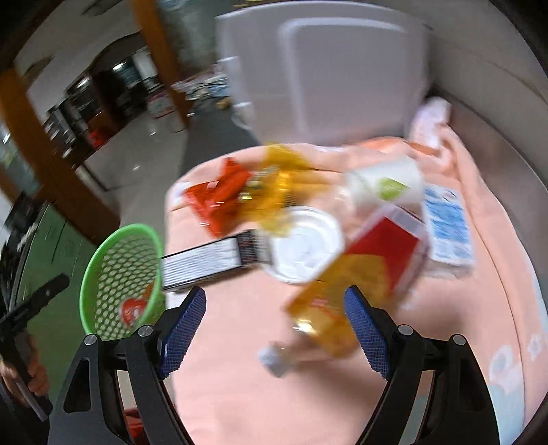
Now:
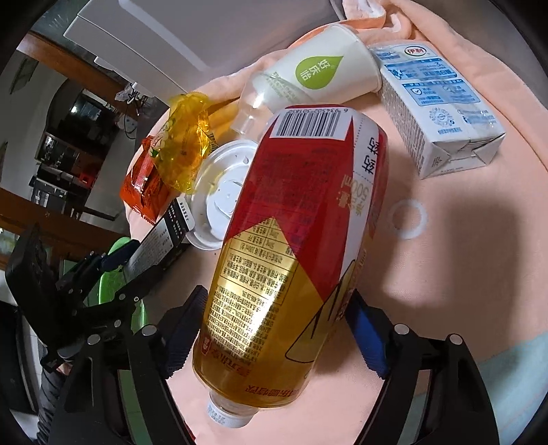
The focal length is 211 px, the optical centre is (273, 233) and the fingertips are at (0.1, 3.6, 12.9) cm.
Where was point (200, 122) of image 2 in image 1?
[282, 174]
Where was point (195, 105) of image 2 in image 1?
[287, 161]
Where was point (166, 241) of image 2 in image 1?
[230, 258]
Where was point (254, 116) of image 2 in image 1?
[340, 198]
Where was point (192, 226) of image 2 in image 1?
[265, 258]
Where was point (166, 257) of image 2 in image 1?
[226, 271]
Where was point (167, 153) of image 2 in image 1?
[261, 191]
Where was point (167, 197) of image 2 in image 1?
[231, 221]
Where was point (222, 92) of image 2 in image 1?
[311, 160]
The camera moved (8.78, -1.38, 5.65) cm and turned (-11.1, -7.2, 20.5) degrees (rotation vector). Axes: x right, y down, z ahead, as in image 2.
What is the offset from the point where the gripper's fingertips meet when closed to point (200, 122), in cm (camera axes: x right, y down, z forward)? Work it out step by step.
Same point in image 1: (282, 174)
Lens distortion: too large to triangulate
Estimated depth ~ 18.9 cm
Right of the camera ~ -7.6 cm
Down from the camera ~ -11.6 cm
Offset = (right, down, depth) - fingertips = (-7.6, -11.6, 18.9) - (0.1, 3.6, 12.9) = (-7.7, -15.2, 6.0) cm
Would the fingertips close on that exact spot? no
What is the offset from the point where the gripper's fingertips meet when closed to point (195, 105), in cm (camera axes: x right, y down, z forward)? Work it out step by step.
Same point in image 1: (287, 161)
Lens distortion: too large to triangulate
Estimated depth ~ 17.6 cm
Right of the camera ~ -8.0 cm
Down from the camera ~ -13.1 cm
Offset = (right, down, depth) - fingertips = (-8.0, -13.1, 17.6) - (0.1, 3.6, 12.9) = (-8.1, -16.7, 4.7) cm
Would the fingertips close on that exact spot? no
